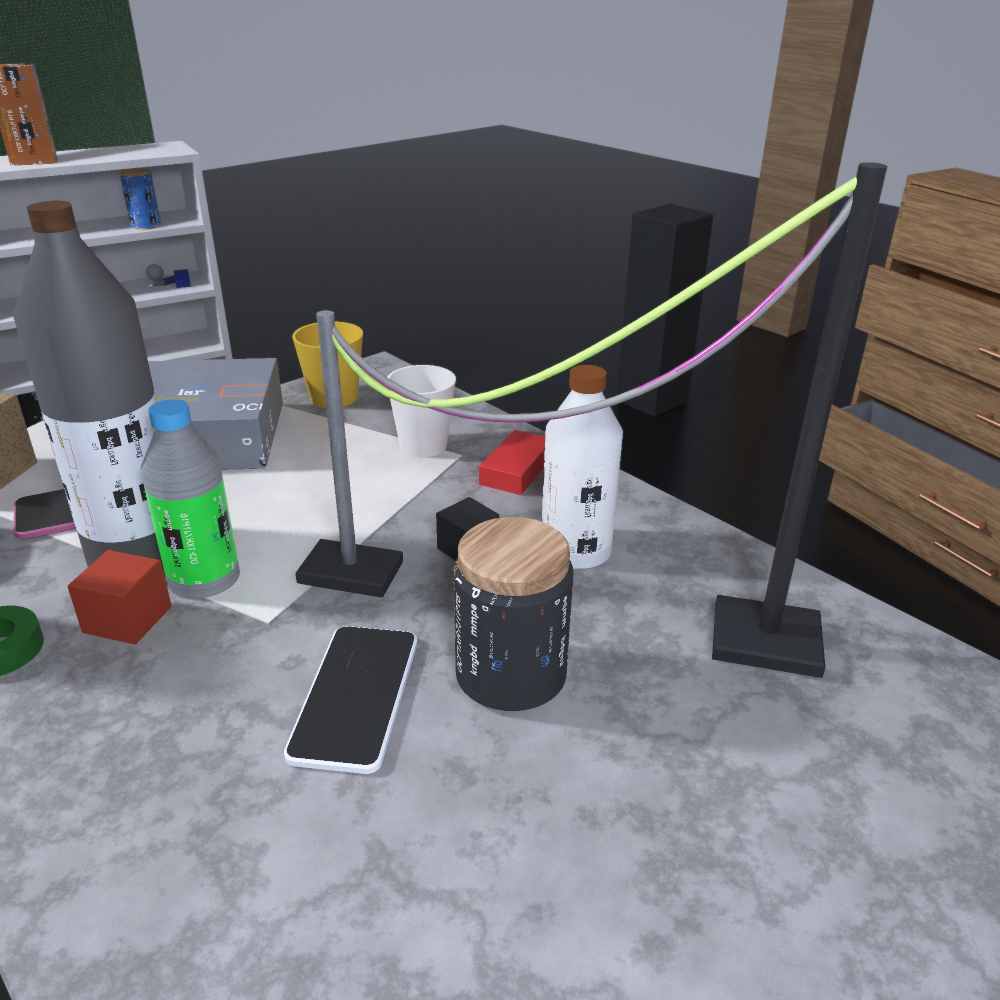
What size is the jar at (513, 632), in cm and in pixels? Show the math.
Real span ≈ 14.0 cm
Edge pixels: (513, 517), (513, 710)
Span in the image = 710 - 517 = 193 px
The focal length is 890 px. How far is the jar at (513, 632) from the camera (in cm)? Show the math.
Distance = focal length × real span / span in the image = 890 × 14.0 / 193 = 64.6 cm
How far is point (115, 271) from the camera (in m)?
2.16
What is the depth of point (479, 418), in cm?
67.4
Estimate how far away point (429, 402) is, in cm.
67.7
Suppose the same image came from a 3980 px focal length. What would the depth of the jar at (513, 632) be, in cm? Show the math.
Distance = focal length × real span / span in the image = 3980 × 14.0 / 193 = 288.7 cm
